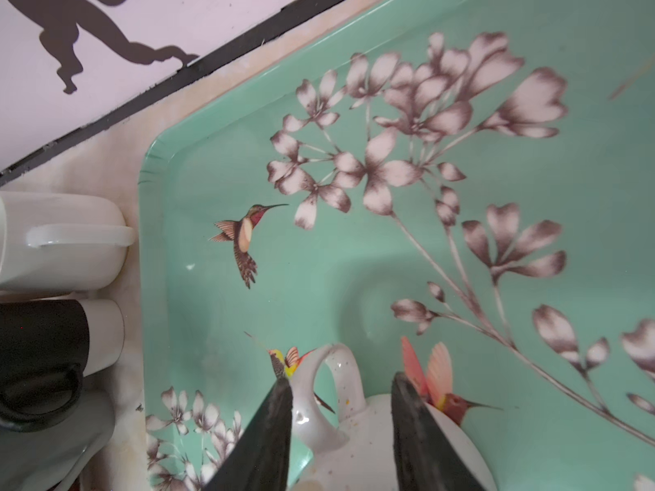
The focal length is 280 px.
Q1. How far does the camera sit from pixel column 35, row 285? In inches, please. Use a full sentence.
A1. From the viewpoint of this photo, pixel column 35, row 285 is 9.9 in away.

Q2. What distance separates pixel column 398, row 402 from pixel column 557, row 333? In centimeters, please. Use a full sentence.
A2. The actual distance between pixel column 398, row 402 and pixel column 557, row 333 is close to 9.1 cm.

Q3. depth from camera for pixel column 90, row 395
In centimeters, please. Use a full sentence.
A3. Pixel column 90, row 395 has a depth from the camera of 30.2 cm.

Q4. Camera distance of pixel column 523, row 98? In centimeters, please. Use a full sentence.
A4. Seen from the camera, pixel column 523, row 98 lies at a depth of 12.9 cm.

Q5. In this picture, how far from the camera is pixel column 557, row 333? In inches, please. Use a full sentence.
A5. Measured from the camera, pixel column 557, row 333 is 4.8 in away.

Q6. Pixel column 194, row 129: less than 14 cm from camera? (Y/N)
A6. N.

